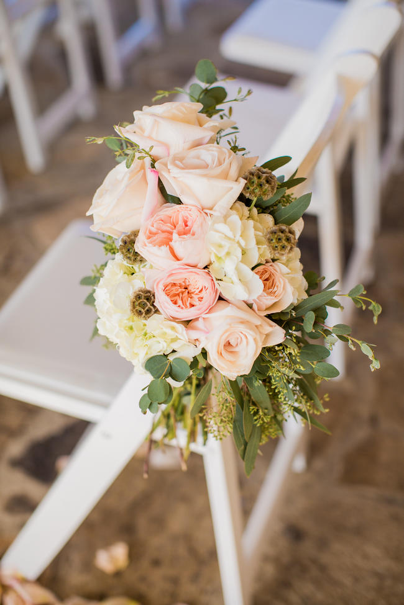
Operator: Work out how far point column 202, row 280 is from the camera's viewpoint. Reply in plain English.
Robot: Point column 202, row 280 sits about 848 millimeters away.
Operator: does the camera sit more than 430 millimeters from the white hydrangea at column 132, row 327
Robot: Yes
Operator: How far from the camera would you say the blush pink rose at column 171, row 127 is? Reply in plain English.
Robot: It's about 878 millimeters away.
